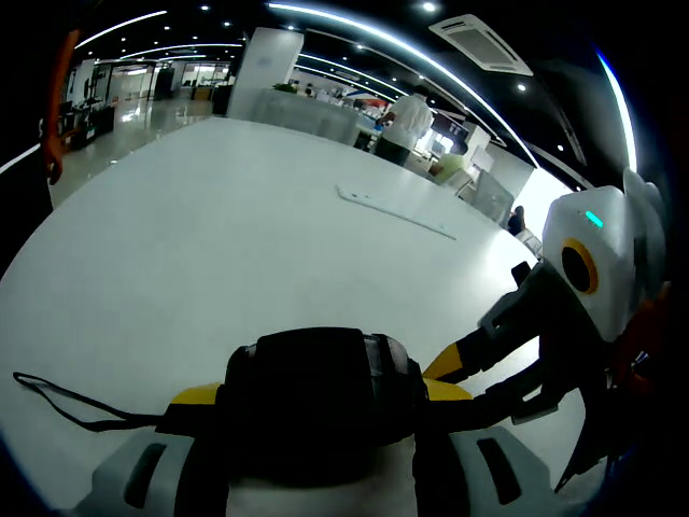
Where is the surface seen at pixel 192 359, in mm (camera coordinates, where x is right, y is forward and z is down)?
(-93, 122, 58)

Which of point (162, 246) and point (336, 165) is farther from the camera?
point (336, 165)

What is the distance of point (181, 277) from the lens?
0.527 ft

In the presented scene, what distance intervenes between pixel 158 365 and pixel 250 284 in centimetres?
10.0

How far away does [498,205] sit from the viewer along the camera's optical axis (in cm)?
133.6

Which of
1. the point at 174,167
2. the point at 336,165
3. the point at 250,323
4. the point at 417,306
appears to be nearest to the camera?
the point at 250,323

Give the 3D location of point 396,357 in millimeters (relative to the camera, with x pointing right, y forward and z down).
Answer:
(24, 79, 32)

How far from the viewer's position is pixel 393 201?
1.384 feet

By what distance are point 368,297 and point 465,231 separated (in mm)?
414

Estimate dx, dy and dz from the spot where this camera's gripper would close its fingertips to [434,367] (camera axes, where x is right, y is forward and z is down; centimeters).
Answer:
(7.3, 3.3, 1.4)

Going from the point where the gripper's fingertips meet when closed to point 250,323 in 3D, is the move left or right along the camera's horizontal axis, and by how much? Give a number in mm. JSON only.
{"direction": "left", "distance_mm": 64}

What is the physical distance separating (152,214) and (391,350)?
0.274m

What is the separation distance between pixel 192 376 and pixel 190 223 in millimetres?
163

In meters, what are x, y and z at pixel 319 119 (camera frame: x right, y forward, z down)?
(-0.060, 0.837, -0.668)

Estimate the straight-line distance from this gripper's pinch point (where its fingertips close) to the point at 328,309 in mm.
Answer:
79

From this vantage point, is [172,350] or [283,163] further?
[283,163]

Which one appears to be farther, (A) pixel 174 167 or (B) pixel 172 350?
(A) pixel 174 167

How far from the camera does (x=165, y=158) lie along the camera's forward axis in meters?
0.295

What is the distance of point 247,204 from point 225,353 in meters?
0.192

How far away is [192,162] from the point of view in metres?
0.307

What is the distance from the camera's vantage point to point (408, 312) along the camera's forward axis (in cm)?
21.7

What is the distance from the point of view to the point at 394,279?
0.248m

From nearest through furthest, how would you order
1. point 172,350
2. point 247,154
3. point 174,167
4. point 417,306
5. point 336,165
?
point 172,350 → point 417,306 → point 174,167 → point 247,154 → point 336,165

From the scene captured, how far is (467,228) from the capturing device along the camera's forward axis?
0.504m

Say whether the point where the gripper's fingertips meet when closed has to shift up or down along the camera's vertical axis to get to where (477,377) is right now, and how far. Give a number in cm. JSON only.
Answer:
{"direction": "down", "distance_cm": 5.2}

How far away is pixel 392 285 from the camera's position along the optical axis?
9.39 inches

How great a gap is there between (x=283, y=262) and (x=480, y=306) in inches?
10.67
